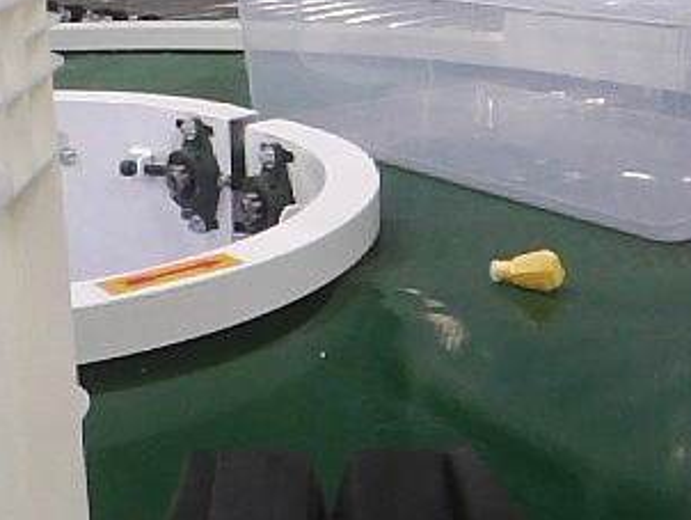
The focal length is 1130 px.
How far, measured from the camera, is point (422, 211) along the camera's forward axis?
2.763ft

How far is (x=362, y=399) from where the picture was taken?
1.852 feet

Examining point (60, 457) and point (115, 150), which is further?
point (115, 150)

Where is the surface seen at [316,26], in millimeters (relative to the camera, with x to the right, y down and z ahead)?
(-25, -206, 991)

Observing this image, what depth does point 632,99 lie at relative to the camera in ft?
2.499

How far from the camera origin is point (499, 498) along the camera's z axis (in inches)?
4.22

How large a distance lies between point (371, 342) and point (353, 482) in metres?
0.521

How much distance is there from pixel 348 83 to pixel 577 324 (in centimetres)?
40.5

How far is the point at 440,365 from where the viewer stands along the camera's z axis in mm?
602

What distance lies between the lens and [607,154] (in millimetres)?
793

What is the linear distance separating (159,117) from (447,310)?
0.438 meters

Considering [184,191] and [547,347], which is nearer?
[547,347]

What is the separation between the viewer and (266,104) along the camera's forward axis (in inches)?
42.58

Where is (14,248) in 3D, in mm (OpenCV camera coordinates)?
(-86, -3, 292)

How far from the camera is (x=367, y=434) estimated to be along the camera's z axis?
53.5 centimetres

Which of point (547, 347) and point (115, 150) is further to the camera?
point (115, 150)

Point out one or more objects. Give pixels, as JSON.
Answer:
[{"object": "clear bin", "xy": [580, 62]}]

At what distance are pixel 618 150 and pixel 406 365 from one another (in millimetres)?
273
